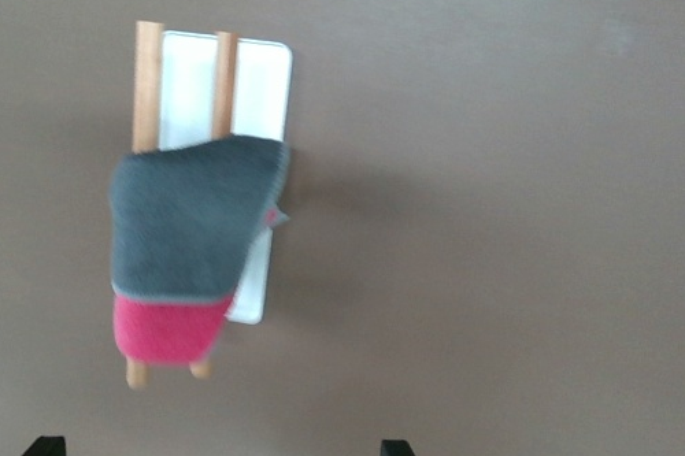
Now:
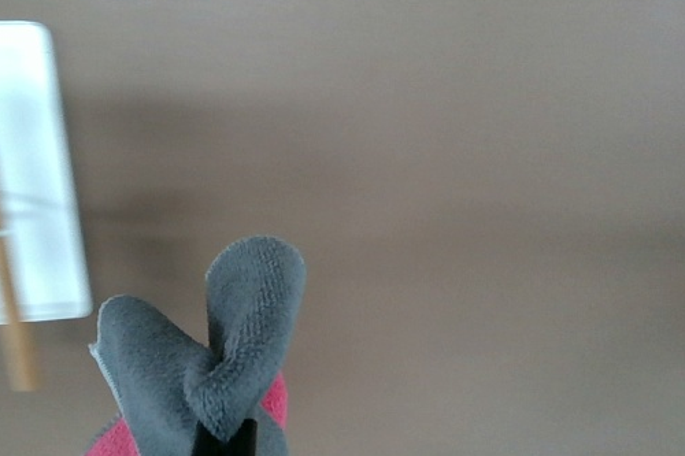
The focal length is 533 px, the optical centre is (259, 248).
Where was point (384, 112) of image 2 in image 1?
[614, 183]
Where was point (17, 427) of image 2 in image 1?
[168, 411]
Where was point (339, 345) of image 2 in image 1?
[503, 422]
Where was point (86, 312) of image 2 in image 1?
[258, 319]
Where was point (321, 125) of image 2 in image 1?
[539, 184]
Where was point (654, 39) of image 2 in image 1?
out of view
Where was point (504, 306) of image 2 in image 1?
out of view
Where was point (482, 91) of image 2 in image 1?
out of view
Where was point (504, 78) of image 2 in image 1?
out of view
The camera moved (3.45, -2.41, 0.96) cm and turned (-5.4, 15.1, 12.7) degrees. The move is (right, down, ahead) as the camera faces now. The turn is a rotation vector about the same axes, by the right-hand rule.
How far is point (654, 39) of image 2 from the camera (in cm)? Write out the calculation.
Match in image 1: out of view, so can't triangulate
Depth by eye ≈ 45.9 cm
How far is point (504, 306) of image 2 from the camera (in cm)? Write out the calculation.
Match in image 1: out of view, so can't triangulate
Depth by eye ≈ 55.2 cm
